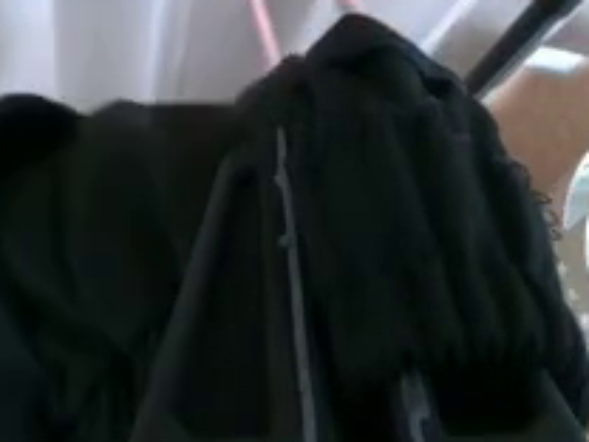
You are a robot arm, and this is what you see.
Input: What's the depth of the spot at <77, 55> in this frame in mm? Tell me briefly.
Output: About 982 mm.
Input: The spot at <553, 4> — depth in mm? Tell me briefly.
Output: The camera is 620 mm from the spot at <553, 4>.
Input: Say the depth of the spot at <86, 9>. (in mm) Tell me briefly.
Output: It's 888 mm away.
